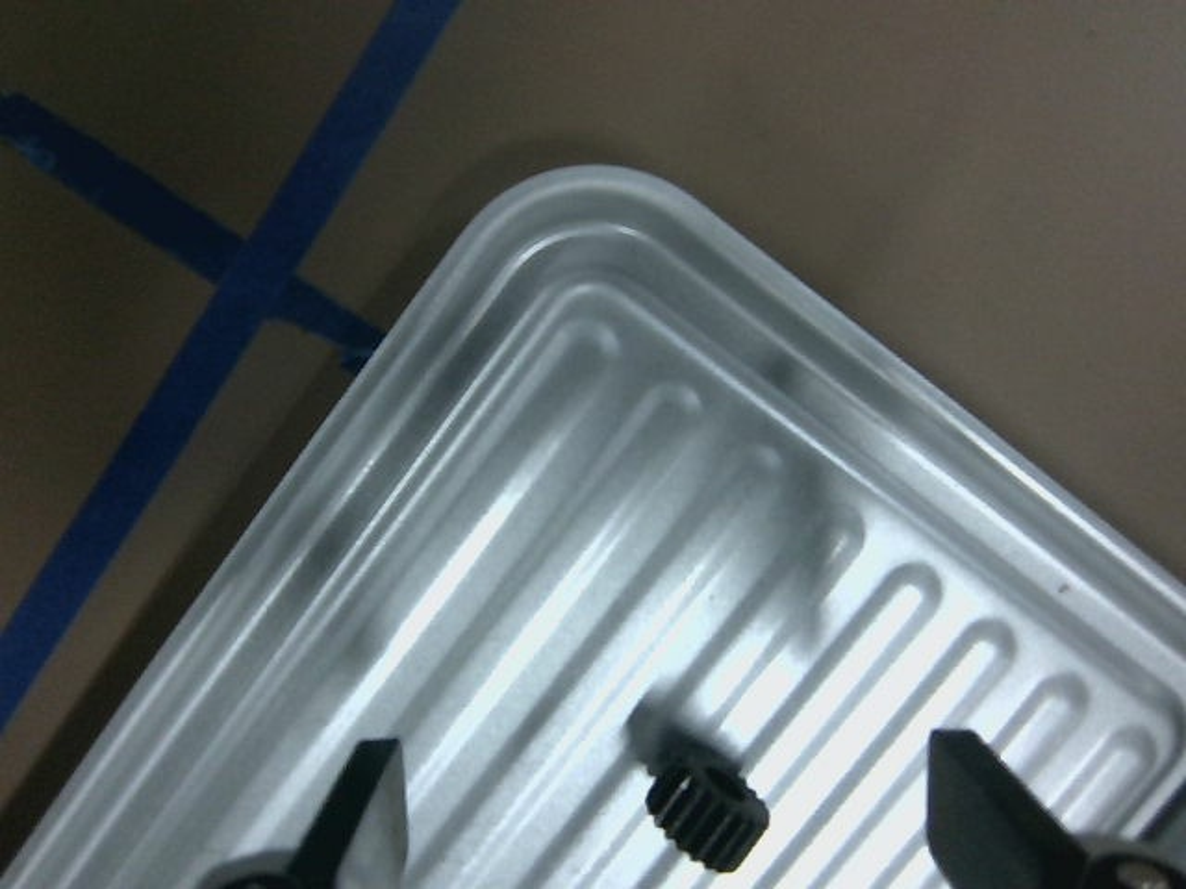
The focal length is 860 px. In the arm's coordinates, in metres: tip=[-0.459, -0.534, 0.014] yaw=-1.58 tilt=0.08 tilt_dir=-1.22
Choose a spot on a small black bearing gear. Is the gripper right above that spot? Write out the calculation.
Small black bearing gear: at (705, 815)
Going straight down, the gripper lands at: (650, 724)
Offset right in the image ≈ 0.008 m
Offset up in the image ≈ -0.011 m
Image right, in the arm's axes = (cos(yaw), sin(yaw)) = (cos(-1.58), sin(-1.58)) = (-0.009, -1.000)
Image up, in the arm's axes = (-sin(yaw), cos(yaw)) = (1.000, -0.009)
Move = offset right * image right + offset up * image up = 0.008 * (-0.009, -1.000) + (-0.011) * (1.000, -0.009) = (-0.011, -0.008) m
New position = tip + move = (-0.459, -0.534) + (-0.011, -0.008) = (-0.470, -0.542) m
Distance to move = sqrt((-0.011)^2 + (-0.008)^2) = 0.014 m
Lined up (within 0.02 m)? 0.014 < 0.02, so yes
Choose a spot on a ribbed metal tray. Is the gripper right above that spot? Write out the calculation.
Ribbed metal tray: at (558, 463)
Going straight down, the gripper lands at: (650, 724)
Offset right in the image ≈ -0.016 m
Offset up in the image ≈ 0.054 m
Image right, in the arm's axes = (cos(yaw), sin(yaw)) = (cos(-1.58), sin(-1.58)) = (-0.009, -1.000)
Image up, in the arm's axes = (-sin(yaw), cos(yaw)) = (1.000, -0.009)
Move = offset right * image right + offset up * image up = -0.016 * (-0.009, -1.000) + 0.054 * (1.000, -0.009) = (0.054, 0.016) m
New position = tip + move = (-0.459, -0.534) + (0.054, 0.016) = (-0.405, -0.518) m
Distance to move = sqrt(0.054^2 + 0.016^2) = 0.056 m
Lined up (within 0.02 m)? 0.056 >= 0.02, so no
